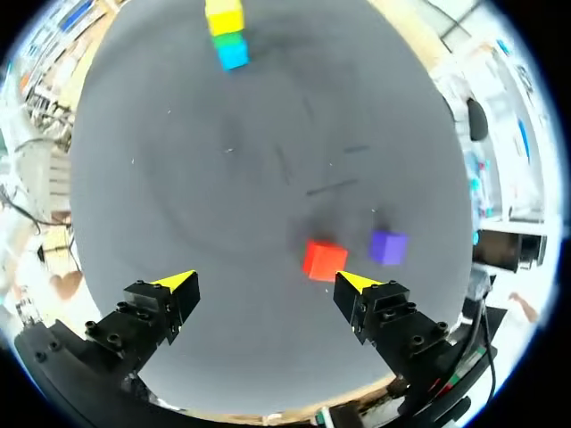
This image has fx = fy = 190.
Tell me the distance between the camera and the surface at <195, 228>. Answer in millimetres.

180 millimetres

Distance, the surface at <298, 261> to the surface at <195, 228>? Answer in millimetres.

109 millimetres

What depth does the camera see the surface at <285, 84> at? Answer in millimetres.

183 millimetres

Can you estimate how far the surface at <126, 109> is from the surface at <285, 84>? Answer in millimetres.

217 millimetres

